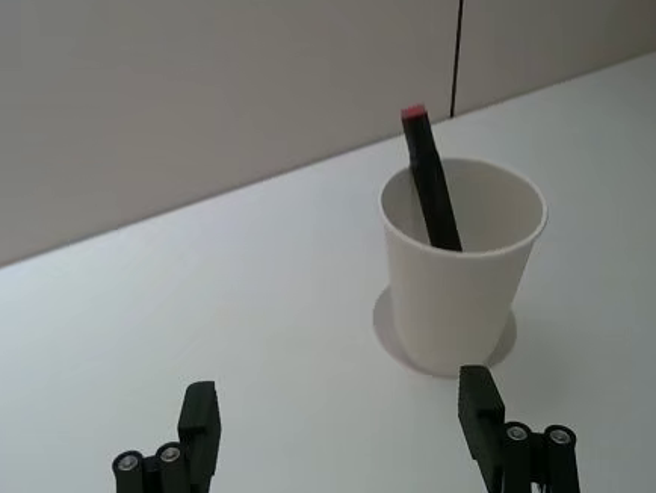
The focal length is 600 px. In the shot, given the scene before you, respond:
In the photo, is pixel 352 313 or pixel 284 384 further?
pixel 352 313

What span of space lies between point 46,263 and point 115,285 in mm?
66

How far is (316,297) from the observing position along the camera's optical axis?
422mm

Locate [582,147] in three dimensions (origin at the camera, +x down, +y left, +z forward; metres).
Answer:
(-0.093, -0.238, 0.555)

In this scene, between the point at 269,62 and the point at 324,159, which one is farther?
the point at 324,159

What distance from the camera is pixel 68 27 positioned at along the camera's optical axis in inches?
15.16

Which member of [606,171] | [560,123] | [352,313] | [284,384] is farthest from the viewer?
[560,123]

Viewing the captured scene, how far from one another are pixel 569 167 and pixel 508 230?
0.227 m

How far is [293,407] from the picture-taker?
1.164 feet

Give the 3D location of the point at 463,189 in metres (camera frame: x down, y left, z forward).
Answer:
(-0.034, -0.080, 0.353)

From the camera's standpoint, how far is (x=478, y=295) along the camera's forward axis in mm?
308

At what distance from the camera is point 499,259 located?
291 mm

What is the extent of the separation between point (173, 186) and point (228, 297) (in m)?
0.126

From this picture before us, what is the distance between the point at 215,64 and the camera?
0.451m

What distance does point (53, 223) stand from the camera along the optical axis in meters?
0.461

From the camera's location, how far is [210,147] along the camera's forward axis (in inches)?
19.38

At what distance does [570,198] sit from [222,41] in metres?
0.310

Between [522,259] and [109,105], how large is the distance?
1.014 feet

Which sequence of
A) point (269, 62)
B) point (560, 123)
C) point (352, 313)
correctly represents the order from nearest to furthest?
point (352, 313)
point (269, 62)
point (560, 123)

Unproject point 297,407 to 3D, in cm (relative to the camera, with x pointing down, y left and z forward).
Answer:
(9.3, 1.8, 35.5)

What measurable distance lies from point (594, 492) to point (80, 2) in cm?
41.9

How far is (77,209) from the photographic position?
0.464 metres

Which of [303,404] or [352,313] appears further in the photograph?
[352,313]
